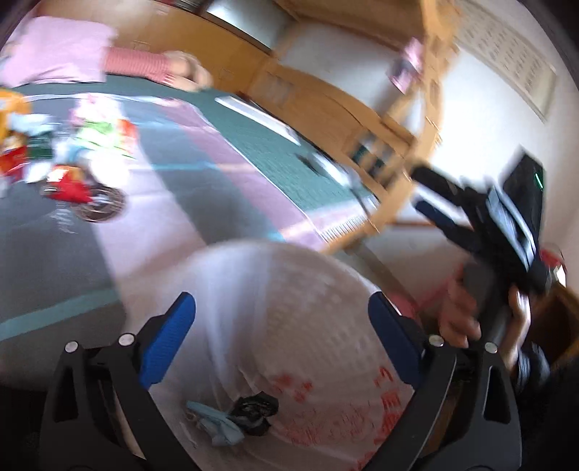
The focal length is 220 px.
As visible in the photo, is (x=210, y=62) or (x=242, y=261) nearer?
(x=242, y=261)

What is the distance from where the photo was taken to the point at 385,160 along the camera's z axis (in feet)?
3.882

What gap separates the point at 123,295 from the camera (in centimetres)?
16.4

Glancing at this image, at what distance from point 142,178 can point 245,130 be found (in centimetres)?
61.8

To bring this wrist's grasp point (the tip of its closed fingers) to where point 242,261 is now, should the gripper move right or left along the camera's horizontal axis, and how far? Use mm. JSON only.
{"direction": "left", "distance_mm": 36}

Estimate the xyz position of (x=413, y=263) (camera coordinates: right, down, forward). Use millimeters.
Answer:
(899, 207, 1303)

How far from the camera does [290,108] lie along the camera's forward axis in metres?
1.463

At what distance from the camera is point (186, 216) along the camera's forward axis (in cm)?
28.9

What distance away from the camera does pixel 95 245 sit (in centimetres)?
17.3

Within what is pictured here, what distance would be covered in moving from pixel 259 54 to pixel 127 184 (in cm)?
179.7

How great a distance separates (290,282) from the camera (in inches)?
10.00

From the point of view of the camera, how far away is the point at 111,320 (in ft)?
0.469

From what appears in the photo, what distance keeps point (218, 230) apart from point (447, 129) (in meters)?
1.420

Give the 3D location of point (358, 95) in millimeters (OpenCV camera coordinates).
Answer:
(521, -924, 1220)

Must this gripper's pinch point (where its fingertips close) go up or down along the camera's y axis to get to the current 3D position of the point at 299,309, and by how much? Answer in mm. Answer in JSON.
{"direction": "down", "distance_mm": 63}

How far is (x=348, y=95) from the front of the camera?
120.0 cm

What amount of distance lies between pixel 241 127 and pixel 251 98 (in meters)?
1.108

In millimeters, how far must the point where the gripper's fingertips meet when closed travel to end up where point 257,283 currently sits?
113

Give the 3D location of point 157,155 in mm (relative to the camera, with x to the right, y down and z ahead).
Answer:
(-231, -145, 353)

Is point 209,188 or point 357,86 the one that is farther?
point 357,86

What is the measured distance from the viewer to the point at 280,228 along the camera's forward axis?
41.2 centimetres

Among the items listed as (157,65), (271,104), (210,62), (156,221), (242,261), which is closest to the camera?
(242,261)

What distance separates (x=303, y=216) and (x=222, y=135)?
36.9 centimetres

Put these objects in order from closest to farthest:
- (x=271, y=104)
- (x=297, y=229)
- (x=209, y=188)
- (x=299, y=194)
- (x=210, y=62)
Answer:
1. (x=209, y=188)
2. (x=297, y=229)
3. (x=299, y=194)
4. (x=210, y=62)
5. (x=271, y=104)

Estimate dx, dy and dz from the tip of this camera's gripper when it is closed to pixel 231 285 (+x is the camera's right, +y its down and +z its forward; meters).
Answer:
(-0.049, 0.017, 0.084)

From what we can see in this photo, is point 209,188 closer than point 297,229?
Yes
